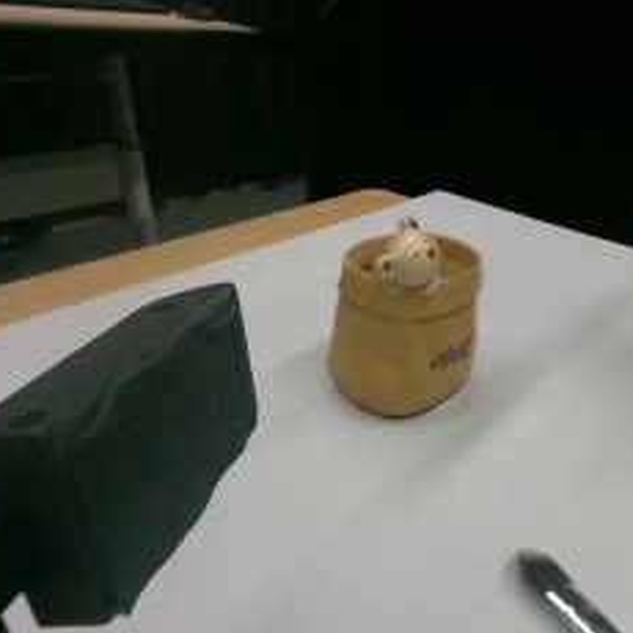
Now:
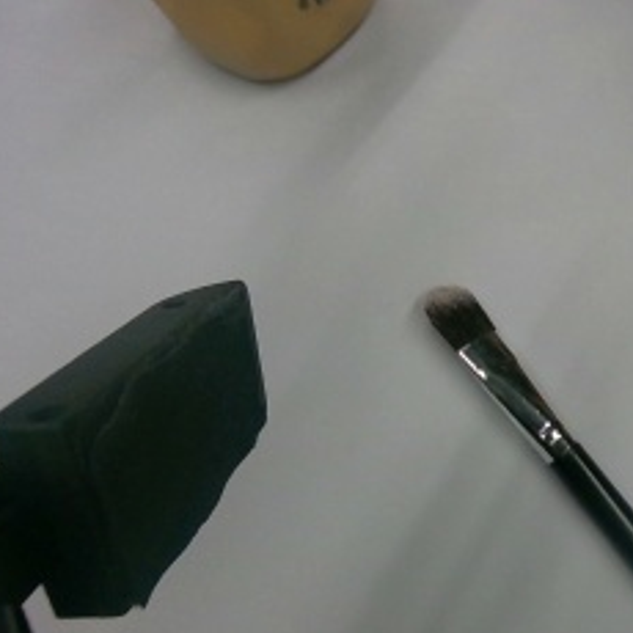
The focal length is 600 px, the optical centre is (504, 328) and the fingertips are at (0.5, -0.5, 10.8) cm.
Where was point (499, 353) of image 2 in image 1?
[581, 598]
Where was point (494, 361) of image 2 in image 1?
[577, 603]
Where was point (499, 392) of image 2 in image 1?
[585, 625]
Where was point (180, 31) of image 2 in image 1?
[337, 385]
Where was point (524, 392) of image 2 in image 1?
[605, 628]
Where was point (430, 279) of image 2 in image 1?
[514, 544]
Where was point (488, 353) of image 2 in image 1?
[571, 596]
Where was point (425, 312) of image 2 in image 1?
[516, 561]
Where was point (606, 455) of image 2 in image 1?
out of view
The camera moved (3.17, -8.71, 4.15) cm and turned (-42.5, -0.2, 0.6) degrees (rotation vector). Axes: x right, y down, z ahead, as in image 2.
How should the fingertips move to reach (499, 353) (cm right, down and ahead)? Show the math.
In image 1: (581, 598)
Lens distortion: small
With the camera's turn undone = (581, 598) rotated by (42.5, 0.2, -0.6) degrees = (580, 129)
Disparity in y = 129 - 353 = -224 px
Pixels from centre = 129 - 328 = -199 px
Depth = (focal length · move down - pixels from centre · move ahead) / disparity = (600 · (-8.71) - (-199) · 4.15) / (-224) = (-5226 - (-825.85)) / (-224) = -4400.15 / (-224) = 19.6 cm
Right of the camera = (x - centre x) · depth / focal length = (499 - 504) · 19.6 / 600 = -0.2 cm
Down from the camera = (y - centre y) · depth / focal length = (353 - 328) · 19.6 / 600 = 0.8 cm
From the fingertips = (right, down, depth) - fingertips = (-0.2, 0.8, 19.6) - (0.5, -0.5, 10.8) = (-0.7, 1.3, 8.8) cm
Between the fingers? no
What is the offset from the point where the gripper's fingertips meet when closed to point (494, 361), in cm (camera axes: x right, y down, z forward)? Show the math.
In image 1: (577, 603)
Lens distortion: small
With the camera's turn undone = (577, 603) rotated by (42.5, 0.2, -0.6) degrees = (576, 134)
Disparity in y = 134 - 361 = -227 px
Pixels from centre = 134 - 328 = -194 px
Depth = (focal length · move down - pixels from centre · move ahead) / disparity = (600 · (-8.71) - (-194) · 4.15) / (-227) = (-5226 - (-805.1)) / (-227) = -4420.9 / (-227) = 19.5 cm
Right of the camera = (x - centre x) · depth / focal length = (494 - 504) · 19.5 / 600 = -0.3 cm
Down from the camera = (y - centre y) · depth / focal length = (361 - 328) · 19.5 / 600 = 1.1 cm
From the fingertips = (right, down, depth) - fingertips = (-0.3, 1.1, 19.5) - (0.5, -0.5, 10.8) = (-0.8, 1.6, 8.7) cm
Between the fingers? no
